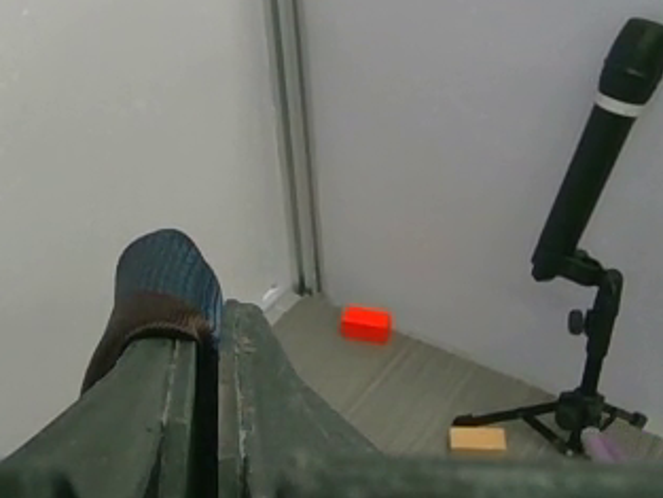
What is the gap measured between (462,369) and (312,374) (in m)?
0.158

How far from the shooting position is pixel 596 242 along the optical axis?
886 mm

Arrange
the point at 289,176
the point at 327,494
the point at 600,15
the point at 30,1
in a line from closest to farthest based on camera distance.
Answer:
the point at 327,494
the point at 30,1
the point at 600,15
the point at 289,176

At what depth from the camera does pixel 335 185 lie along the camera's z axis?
1.034 metres

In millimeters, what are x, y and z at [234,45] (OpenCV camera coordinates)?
(-99, -203, 899)

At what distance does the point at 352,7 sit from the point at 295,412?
0.838 metres

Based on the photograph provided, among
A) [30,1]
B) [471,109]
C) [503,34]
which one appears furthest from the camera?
[471,109]

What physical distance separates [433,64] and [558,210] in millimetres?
187

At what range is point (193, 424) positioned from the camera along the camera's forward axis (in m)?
0.093

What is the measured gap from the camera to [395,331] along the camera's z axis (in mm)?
1051

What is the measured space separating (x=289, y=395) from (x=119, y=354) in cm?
2.7

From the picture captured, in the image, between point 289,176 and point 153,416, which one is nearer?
point 153,416

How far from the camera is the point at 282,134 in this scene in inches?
39.82

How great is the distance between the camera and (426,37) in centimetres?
86.5

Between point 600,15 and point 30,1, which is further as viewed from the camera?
point 600,15

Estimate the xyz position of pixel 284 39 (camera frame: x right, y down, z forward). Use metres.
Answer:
(-0.050, -0.217, 0.940)

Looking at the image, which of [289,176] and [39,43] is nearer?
[39,43]

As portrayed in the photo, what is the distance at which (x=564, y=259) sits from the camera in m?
0.817

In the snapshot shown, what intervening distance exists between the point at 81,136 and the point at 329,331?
0.402 meters

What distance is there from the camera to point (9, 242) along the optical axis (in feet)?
2.398

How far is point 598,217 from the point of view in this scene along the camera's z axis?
0.871 meters

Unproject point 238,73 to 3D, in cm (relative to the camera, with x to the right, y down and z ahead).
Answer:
(-9.7, -17.9, 92.1)

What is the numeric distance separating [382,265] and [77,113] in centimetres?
43.1
